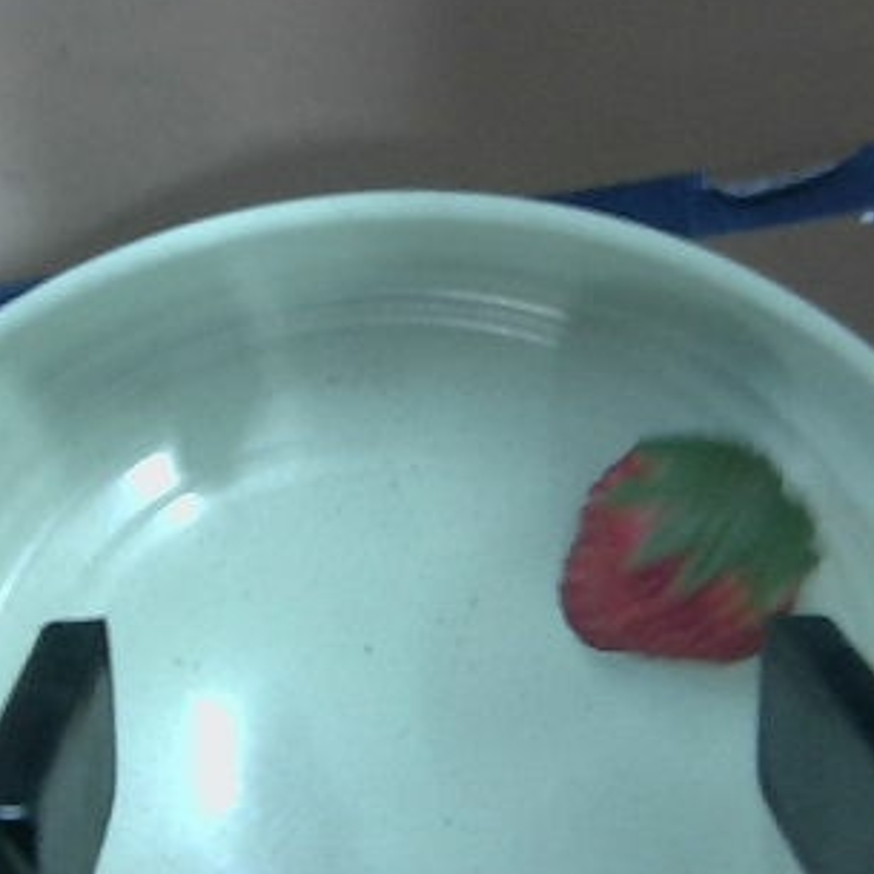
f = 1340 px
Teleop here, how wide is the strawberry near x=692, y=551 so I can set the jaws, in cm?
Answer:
~3.4 cm
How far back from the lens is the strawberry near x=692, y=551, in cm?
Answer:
~17.9 cm
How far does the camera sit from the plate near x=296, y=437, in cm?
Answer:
~19.2 cm
